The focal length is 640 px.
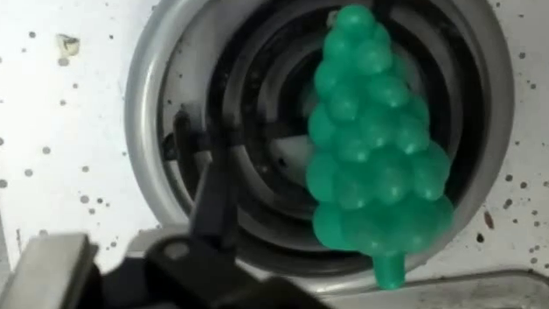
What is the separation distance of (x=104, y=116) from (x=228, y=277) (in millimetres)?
130

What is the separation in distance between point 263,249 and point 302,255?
1.5cm

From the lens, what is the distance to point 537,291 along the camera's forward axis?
263 mm

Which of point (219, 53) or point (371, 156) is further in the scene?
point (219, 53)

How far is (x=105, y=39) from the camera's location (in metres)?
0.214

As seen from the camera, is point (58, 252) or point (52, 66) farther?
point (52, 66)

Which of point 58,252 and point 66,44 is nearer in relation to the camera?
point 58,252

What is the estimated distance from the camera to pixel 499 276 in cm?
26.2

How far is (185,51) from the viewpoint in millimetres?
210

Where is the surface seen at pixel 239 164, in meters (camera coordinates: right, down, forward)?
(-0.012, 0.003, 0.221)

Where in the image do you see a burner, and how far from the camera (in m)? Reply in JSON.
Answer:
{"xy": [143, 93], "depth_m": 0.212}

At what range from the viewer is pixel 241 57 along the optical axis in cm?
20.9

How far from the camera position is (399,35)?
208 mm

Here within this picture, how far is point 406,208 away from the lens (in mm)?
188

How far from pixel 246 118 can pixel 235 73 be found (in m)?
0.016

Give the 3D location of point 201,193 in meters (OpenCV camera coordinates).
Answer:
(-0.016, 0.008, 0.139)

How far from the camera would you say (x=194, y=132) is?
0.217 meters

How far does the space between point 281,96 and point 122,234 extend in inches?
3.04
